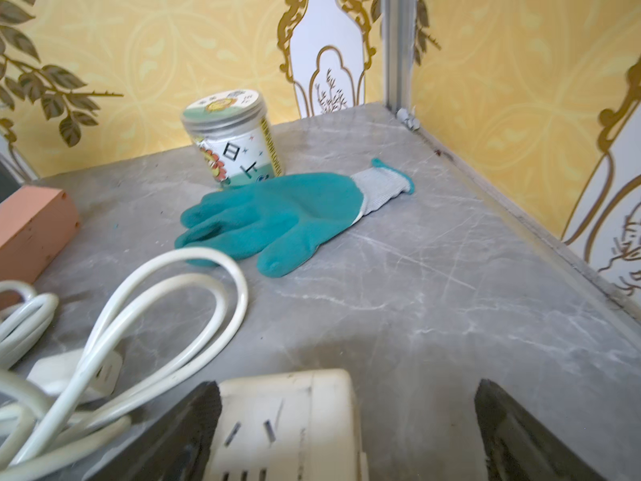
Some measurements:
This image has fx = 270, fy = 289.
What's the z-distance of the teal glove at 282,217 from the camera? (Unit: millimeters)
The teal glove at 282,217 sits about 253 mm away.
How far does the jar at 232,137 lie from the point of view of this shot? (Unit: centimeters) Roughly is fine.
About 27 cm.
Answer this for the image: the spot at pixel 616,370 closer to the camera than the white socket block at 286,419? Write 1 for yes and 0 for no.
0
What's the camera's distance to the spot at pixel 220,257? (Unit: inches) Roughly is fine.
It's 8 in away.
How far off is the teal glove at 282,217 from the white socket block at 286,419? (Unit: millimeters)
Just about 173 mm.
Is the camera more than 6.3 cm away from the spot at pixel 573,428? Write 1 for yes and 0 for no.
1
